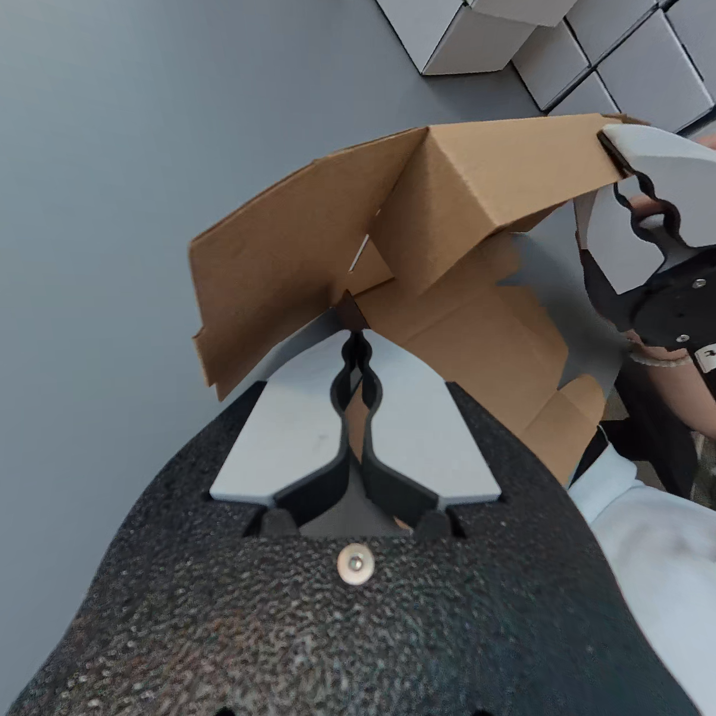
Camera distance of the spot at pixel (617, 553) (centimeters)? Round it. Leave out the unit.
24
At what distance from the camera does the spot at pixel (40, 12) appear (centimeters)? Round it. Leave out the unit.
14
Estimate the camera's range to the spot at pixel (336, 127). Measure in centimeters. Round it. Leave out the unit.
21
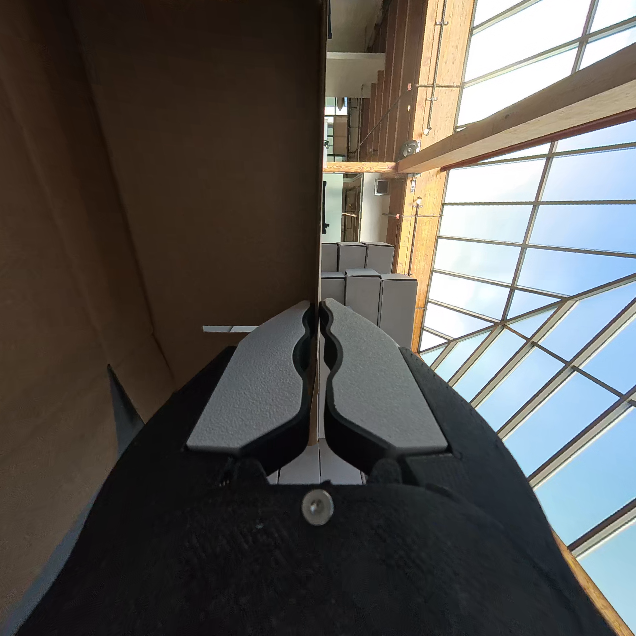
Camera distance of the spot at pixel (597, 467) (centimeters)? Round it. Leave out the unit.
363
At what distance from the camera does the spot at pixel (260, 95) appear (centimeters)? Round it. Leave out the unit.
11
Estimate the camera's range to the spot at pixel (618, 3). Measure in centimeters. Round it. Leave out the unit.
380
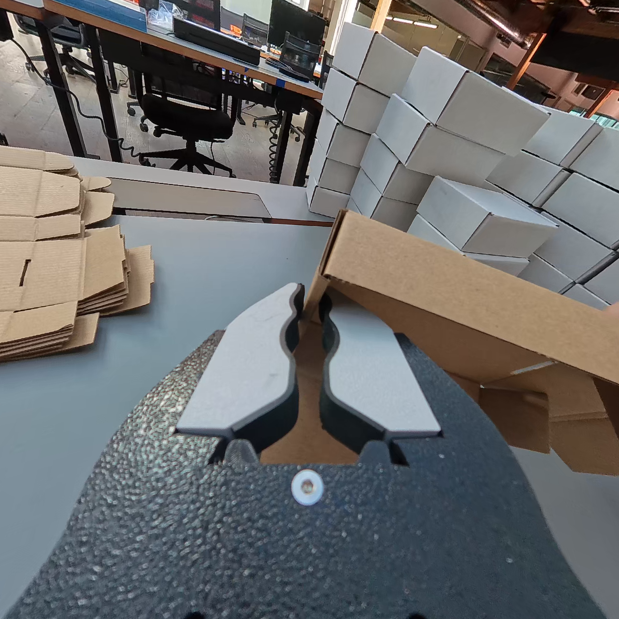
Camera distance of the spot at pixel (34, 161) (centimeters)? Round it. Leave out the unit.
34
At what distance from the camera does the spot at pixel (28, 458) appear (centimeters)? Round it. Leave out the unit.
17
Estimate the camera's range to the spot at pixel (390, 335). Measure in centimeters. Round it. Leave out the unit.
9
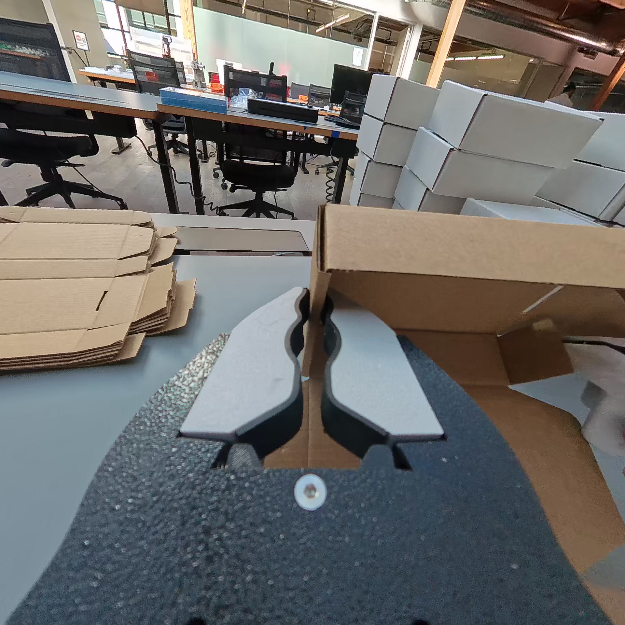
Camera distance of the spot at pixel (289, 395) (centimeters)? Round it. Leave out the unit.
7
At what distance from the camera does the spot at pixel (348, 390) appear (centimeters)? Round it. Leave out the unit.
7
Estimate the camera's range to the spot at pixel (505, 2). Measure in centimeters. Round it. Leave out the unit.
483
